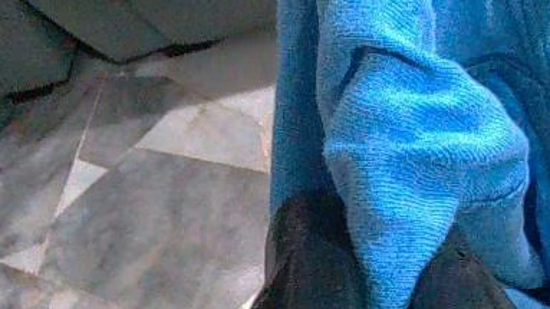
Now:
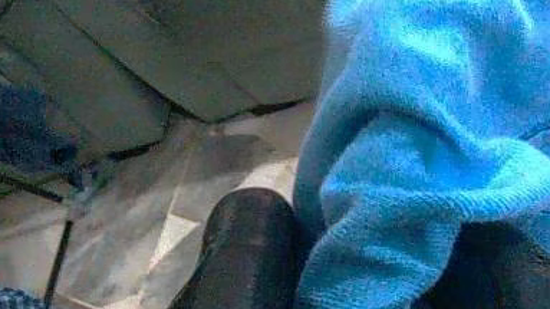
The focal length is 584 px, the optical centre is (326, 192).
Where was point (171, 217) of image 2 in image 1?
[78, 163]
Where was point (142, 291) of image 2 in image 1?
[47, 240]
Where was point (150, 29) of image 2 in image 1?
out of view
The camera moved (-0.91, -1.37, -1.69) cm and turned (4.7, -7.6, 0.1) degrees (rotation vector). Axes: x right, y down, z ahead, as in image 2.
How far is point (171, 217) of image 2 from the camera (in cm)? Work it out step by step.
Match in image 1: (78, 163)
Lens distortion: small
Without the rotation = (78, 163) rotated by (-4.7, 7.6, -0.1) degrees = (165, 212)
Shift in x = 165 - 171 = -6 px, too small to triangulate
Depth ≈ 122.4 cm
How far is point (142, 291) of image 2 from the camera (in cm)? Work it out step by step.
Match in image 1: (47, 240)
Lens distortion: small
Without the rotation = (47, 240) rotated by (-4.7, 7.6, -0.1) degrees = (135, 285)
Shift in x = 135 - 142 = -7 px, too small to triangulate
Depth ≈ 115.0 cm
